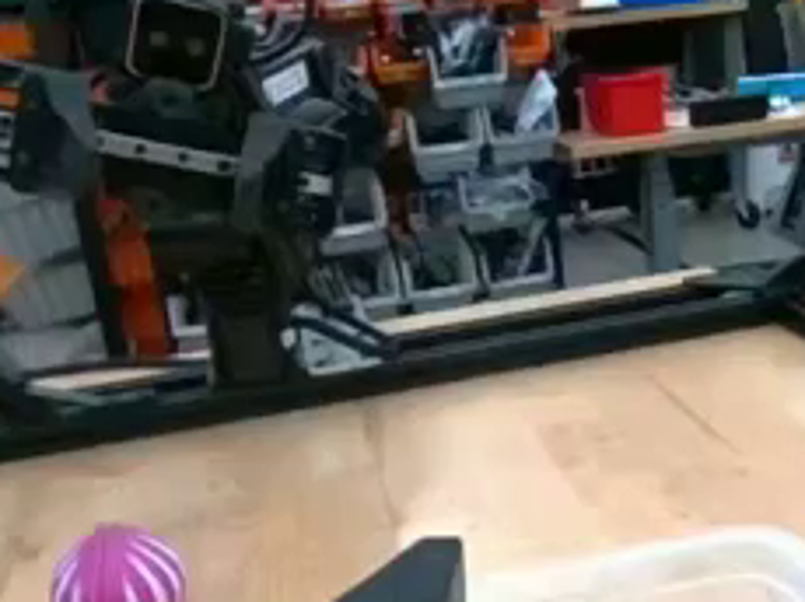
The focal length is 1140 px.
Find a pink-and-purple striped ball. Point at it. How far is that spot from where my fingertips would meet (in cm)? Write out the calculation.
Where the fingertips would meet: pixel (656, 578), depth ≈ 10.9 cm
Pink-and-purple striped ball: pixel (117, 575), depth ≈ 47.5 cm
Ahead = object depth - fingertip depth = 47.5 - 10.9 = 36.6 cm
Right of the fingertips ≈ -19.1 cm
Down from the fingertips ≈ 6.1 cm
Distance = sqrt(ahead^2 + right^2 + down^2) = sqrt(36.6^2 + (-19.1)^2 + 6.1^2) = 41.7 cm
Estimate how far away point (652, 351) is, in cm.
78.6
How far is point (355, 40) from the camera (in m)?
2.15
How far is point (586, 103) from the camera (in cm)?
251.2
